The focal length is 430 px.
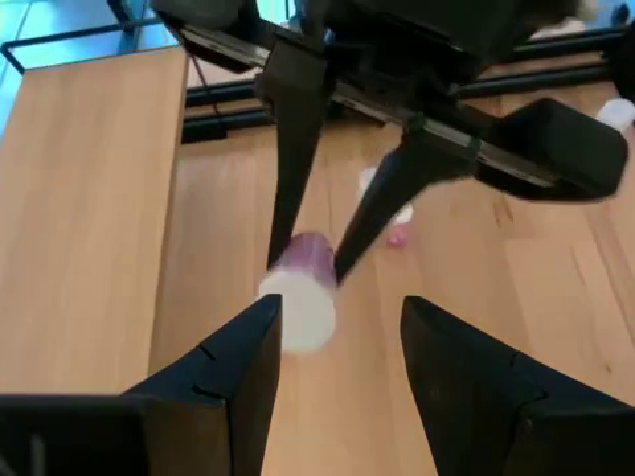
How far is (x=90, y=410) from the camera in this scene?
3.4cm

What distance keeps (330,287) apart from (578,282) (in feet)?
1.322

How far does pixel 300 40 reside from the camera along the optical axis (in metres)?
0.164

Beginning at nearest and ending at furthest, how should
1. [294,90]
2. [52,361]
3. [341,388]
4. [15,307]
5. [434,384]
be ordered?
[434,384]
[294,90]
[52,361]
[15,307]
[341,388]

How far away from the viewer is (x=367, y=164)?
545 millimetres

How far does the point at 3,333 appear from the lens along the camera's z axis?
1.113 feet

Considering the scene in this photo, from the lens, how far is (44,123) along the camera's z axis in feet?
1.451

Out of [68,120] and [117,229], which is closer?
[117,229]

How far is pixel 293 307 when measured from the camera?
136 millimetres

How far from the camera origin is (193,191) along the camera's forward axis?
558 millimetres

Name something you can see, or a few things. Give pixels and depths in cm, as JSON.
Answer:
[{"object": "bottle", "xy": [302, 298], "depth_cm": 13.7}]

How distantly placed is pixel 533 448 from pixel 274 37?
0.161 m

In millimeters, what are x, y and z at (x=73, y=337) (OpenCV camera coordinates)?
(-194, 79, 331)

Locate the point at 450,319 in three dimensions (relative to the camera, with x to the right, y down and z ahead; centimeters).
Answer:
(2.7, 1.7, 8.8)

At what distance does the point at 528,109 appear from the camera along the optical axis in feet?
0.552

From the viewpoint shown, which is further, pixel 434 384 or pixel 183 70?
pixel 183 70

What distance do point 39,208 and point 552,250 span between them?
523 mm

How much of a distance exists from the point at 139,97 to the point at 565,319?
49.3 centimetres
